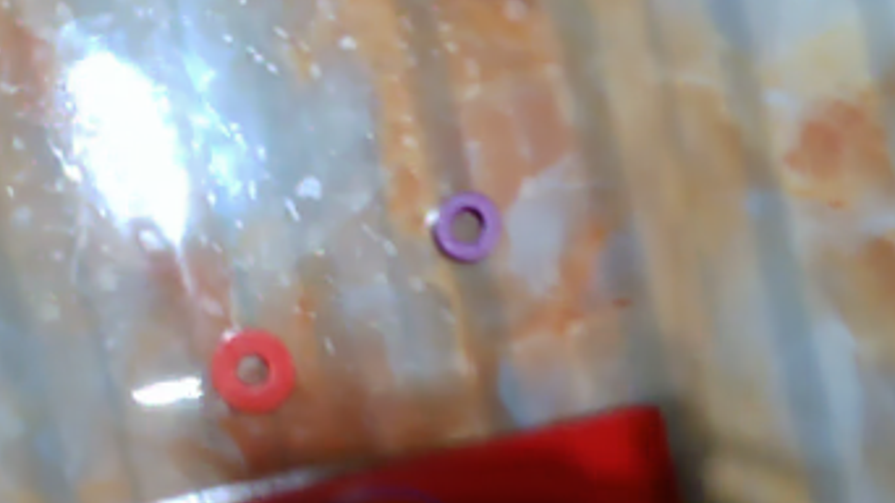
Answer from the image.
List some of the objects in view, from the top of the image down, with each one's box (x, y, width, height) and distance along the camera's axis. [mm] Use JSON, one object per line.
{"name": "purple ring", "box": [432, 191, 70, 71], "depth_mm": 344}
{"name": "red ring", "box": [212, 330, 84, 84], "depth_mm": 348}

